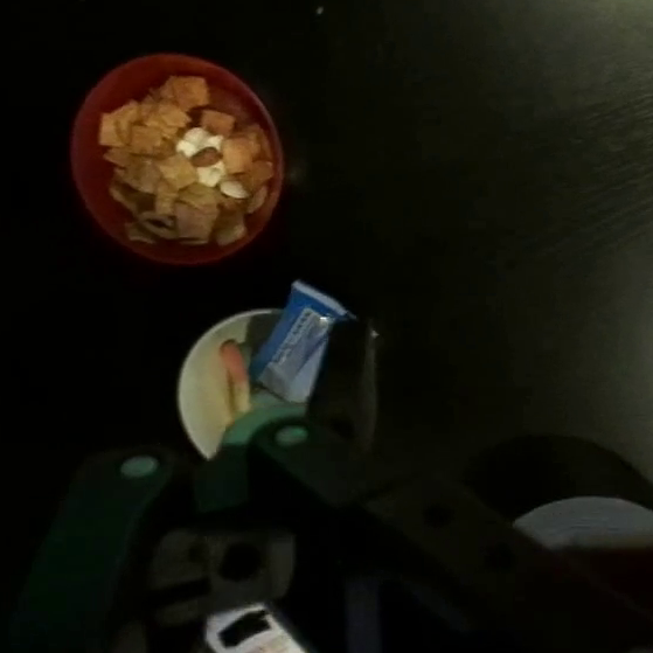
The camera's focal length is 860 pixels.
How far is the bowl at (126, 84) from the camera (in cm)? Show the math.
Actual size ~ 12.2 cm
Opposite edges: (127, 62), (225, 257)
Size in the image = sqrt((225 - 127)**2 + (257 - 62)**2) = 218 px
Distance = focal length * actual size / size in the image = 860 * 12.2 / 218 = 48.1 cm
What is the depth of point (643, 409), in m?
0.578
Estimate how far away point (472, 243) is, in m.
0.549
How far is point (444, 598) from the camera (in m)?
0.081
